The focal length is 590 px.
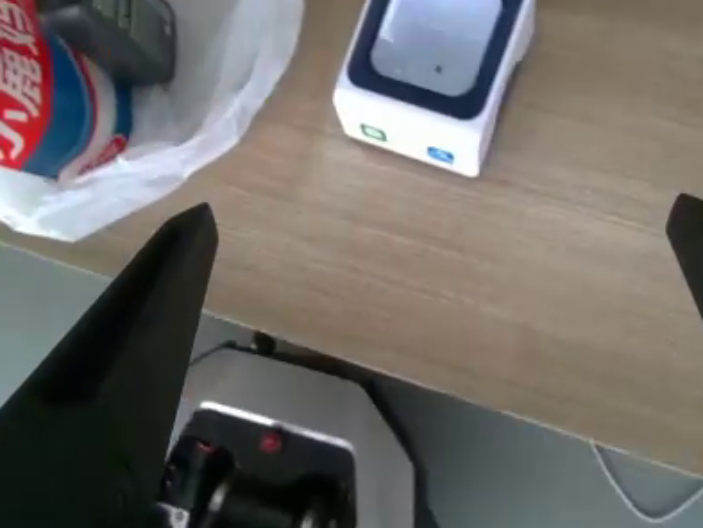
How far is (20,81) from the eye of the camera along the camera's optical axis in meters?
0.347

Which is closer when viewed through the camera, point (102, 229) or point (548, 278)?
point (548, 278)

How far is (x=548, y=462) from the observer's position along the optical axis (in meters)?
1.043

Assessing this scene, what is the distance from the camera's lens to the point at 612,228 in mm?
361

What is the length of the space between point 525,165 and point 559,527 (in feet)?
2.848

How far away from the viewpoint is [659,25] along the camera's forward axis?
37.4 cm

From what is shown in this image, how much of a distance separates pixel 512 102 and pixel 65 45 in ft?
0.956

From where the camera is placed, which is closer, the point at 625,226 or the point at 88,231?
the point at 625,226

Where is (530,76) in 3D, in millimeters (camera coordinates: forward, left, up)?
(385, -122, 127)

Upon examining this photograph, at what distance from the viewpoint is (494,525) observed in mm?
1054

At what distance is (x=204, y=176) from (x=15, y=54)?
12.9cm

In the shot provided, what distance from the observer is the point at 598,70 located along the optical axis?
37.7 centimetres

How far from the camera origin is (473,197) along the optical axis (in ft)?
1.246

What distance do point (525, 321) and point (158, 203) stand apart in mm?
264

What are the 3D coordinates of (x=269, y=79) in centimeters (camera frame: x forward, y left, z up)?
(38.4, 5.3, 12.0)

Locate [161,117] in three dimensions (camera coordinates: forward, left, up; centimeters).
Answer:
(42.1, 13.3, 10.4)

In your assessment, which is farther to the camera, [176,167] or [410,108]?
[176,167]

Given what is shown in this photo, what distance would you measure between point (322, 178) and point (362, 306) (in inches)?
3.63

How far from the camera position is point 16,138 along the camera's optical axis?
0.350 meters

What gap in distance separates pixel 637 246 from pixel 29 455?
361 millimetres

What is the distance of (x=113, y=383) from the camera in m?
0.083
